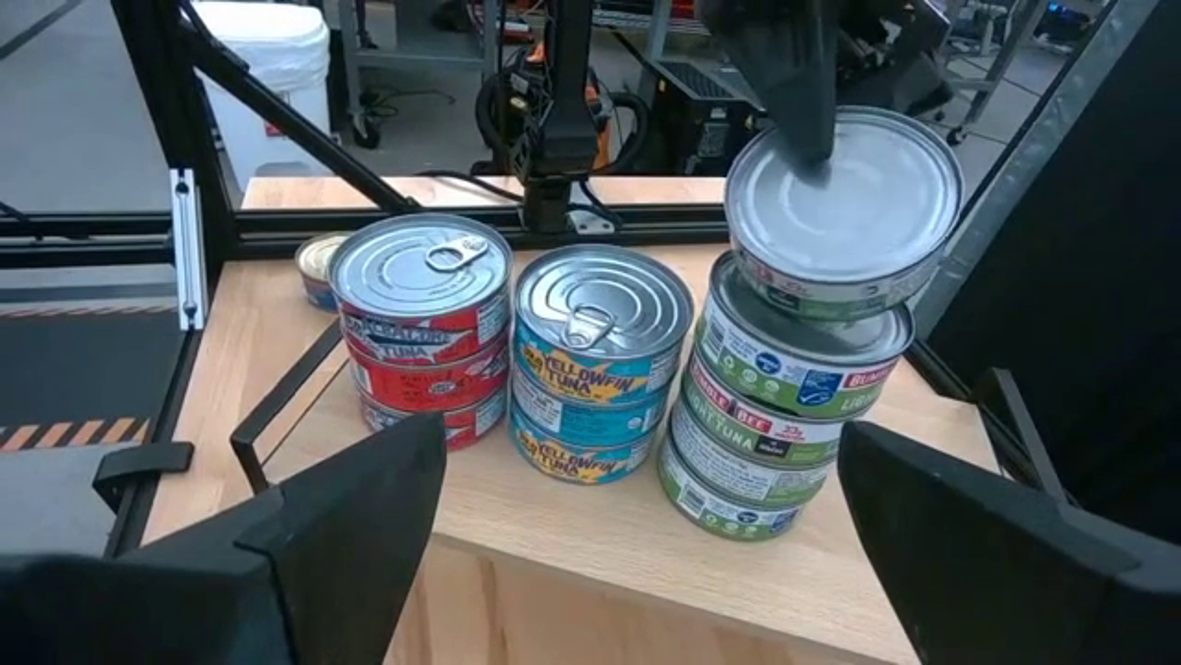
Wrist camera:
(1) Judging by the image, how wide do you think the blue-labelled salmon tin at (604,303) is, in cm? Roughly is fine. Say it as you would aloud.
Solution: eight centimetres
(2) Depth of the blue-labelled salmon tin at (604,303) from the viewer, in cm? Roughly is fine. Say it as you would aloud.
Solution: twenty-nine centimetres
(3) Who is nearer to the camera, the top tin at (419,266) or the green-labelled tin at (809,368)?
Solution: the green-labelled tin
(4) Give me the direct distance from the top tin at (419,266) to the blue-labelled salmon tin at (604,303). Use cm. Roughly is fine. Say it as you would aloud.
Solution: nine centimetres
